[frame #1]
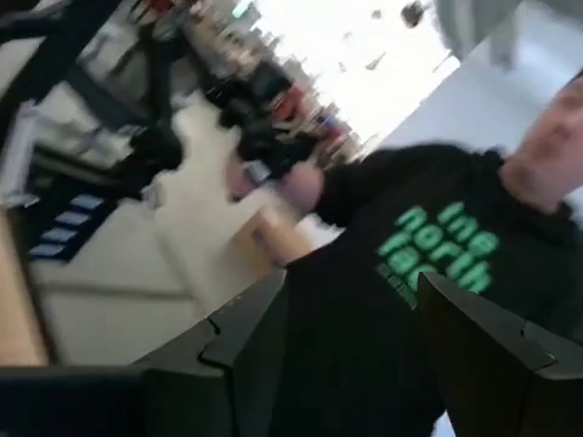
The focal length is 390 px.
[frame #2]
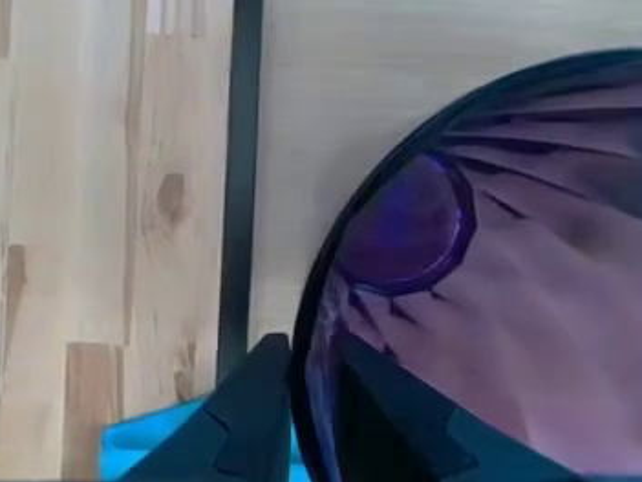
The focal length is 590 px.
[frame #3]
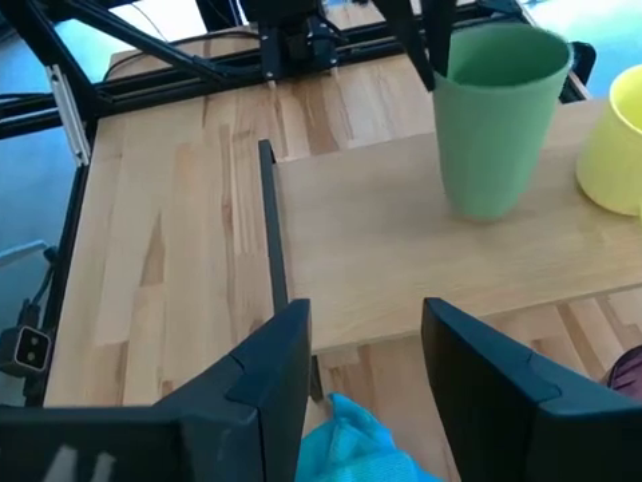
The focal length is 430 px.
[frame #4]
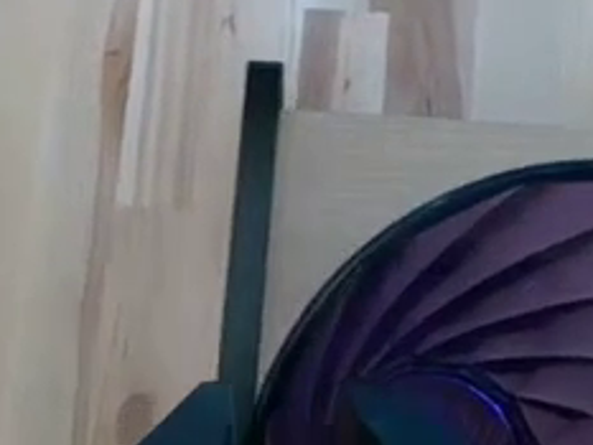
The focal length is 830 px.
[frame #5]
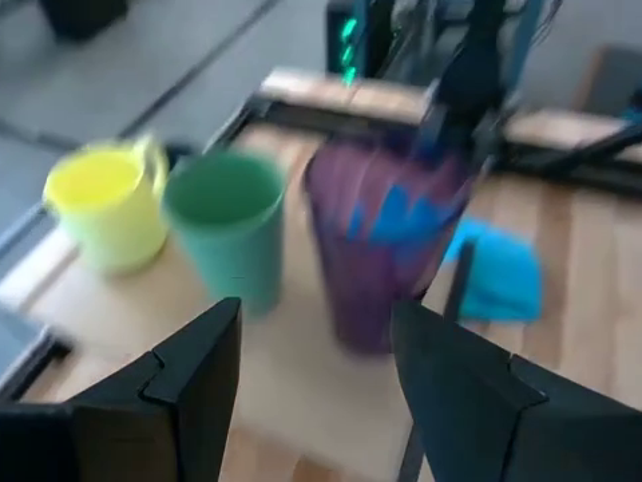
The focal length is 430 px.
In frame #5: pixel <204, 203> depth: 325 mm.
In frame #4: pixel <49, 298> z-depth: 411 mm.
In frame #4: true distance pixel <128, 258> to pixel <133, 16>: 133 mm.
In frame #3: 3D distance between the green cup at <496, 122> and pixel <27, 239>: 1918 mm.
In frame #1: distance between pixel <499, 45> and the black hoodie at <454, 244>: 3404 mm.
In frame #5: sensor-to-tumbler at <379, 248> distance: 221 mm.
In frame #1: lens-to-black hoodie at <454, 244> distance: 534 mm.
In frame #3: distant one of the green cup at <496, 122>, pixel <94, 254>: Pixel <94, 254>.
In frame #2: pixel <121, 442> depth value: 384 mm.
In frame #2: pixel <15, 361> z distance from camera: 384 mm.
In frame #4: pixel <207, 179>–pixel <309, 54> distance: 85 mm.
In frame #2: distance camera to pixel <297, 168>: 248 mm.
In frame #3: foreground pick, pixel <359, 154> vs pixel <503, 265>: Pixel <503, 265>.
